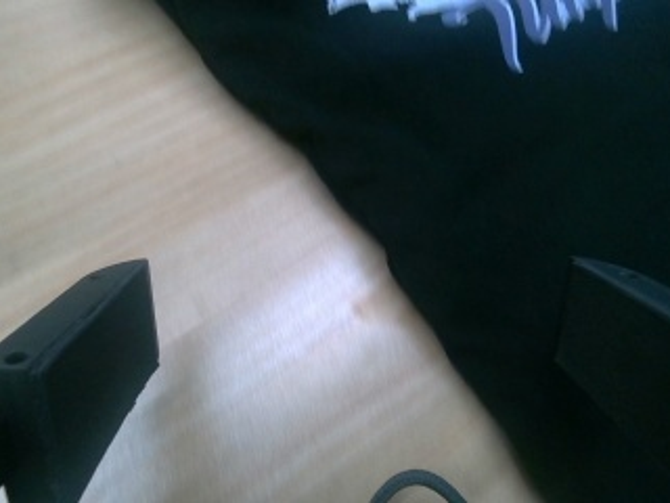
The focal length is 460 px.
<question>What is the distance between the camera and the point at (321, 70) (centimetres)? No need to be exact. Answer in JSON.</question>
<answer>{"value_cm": 15}</answer>
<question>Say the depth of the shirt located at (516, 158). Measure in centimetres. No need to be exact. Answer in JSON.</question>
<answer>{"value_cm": 14}</answer>
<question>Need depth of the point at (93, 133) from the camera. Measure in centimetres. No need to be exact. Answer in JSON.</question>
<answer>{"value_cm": 14}</answer>
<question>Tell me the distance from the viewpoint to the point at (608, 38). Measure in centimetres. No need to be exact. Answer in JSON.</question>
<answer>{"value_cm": 17}</answer>
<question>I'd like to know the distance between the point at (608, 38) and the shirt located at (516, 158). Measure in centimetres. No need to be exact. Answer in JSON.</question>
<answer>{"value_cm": 8}</answer>
